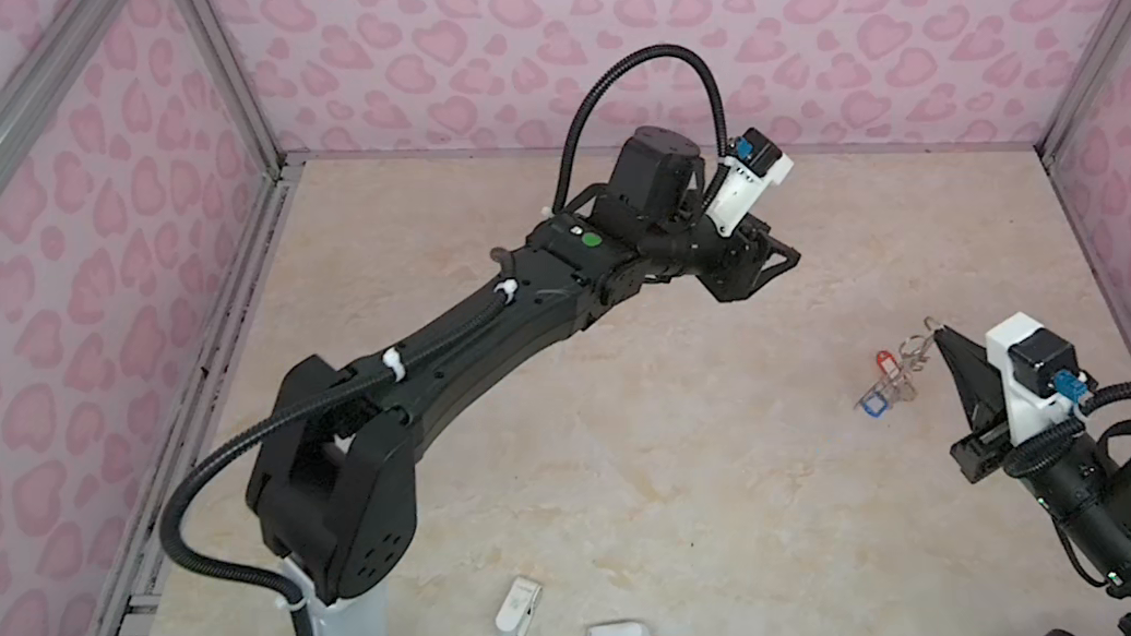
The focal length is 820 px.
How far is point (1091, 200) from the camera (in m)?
1.18
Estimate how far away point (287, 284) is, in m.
1.09
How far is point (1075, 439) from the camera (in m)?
0.56
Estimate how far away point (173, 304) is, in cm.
102.5
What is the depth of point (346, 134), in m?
1.23
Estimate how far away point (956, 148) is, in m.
1.25
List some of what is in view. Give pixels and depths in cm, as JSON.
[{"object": "white clip device", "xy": [514, 616], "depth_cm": 78.5}]
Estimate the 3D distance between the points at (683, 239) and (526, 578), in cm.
40.1
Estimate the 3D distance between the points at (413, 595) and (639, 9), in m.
0.74
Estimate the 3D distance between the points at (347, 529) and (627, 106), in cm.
82.4
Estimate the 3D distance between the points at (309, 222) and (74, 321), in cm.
36.8
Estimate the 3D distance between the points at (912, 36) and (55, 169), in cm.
102.6
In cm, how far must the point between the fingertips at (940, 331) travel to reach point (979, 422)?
7.7
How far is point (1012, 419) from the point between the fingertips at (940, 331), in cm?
11.2
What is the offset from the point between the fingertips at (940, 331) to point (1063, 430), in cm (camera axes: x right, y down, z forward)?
2.0, 4.2, -14.4
